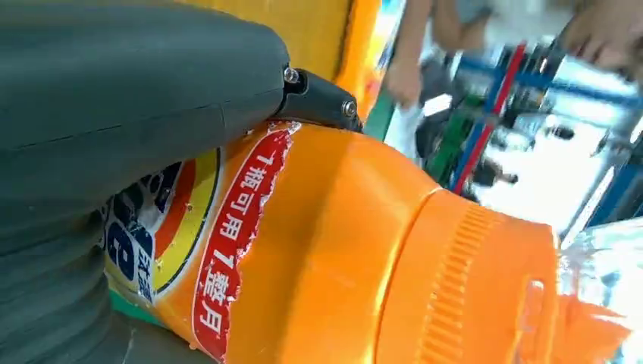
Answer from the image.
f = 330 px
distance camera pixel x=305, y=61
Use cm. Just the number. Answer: 47.0
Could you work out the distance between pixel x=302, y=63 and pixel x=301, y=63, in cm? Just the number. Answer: 0.2
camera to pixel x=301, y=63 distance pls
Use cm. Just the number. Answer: 46.5
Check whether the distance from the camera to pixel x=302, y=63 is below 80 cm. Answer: yes
